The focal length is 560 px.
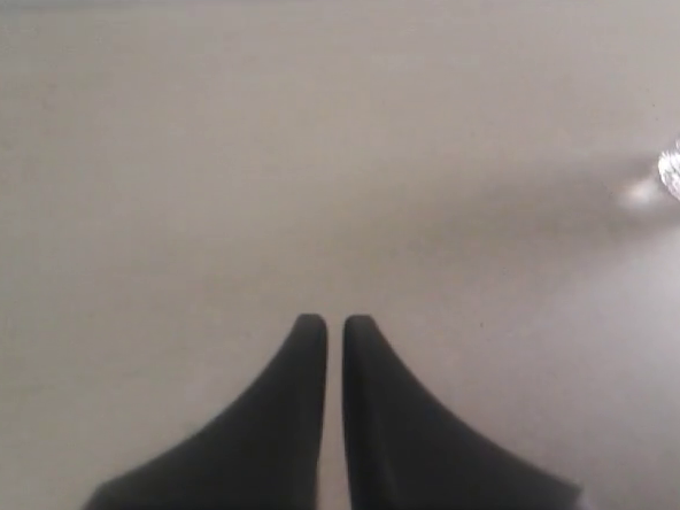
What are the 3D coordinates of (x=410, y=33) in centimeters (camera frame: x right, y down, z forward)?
(5.7, -17.8, 44.8)

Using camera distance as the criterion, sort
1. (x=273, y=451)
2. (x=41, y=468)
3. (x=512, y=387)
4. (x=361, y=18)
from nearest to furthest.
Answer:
(x=273, y=451) → (x=41, y=468) → (x=512, y=387) → (x=361, y=18)

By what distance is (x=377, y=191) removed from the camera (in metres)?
0.361

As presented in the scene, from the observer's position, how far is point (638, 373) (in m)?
0.350

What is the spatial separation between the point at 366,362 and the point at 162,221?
23.7 cm

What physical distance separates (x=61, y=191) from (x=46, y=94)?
6.6cm

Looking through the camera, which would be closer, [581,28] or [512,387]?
[512,387]

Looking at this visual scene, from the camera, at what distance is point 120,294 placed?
28.3cm

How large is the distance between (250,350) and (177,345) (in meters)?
0.036

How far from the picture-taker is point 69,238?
0.288 m

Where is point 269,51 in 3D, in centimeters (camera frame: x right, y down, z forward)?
(-4.9, -14.3, 39.2)

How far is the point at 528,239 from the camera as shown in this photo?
1.242ft

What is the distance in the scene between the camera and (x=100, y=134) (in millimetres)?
320

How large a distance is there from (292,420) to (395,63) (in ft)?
1.281

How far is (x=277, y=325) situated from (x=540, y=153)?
0.251m

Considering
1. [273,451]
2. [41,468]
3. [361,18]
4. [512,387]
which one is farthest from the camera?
[361,18]

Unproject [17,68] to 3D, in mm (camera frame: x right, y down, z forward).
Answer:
(-184, -107, 325)

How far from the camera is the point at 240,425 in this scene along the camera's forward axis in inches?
2.95

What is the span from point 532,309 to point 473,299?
4.0cm

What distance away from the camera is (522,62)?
47.4 cm

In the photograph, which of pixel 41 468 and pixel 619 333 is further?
pixel 619 333

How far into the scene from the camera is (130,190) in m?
0.310
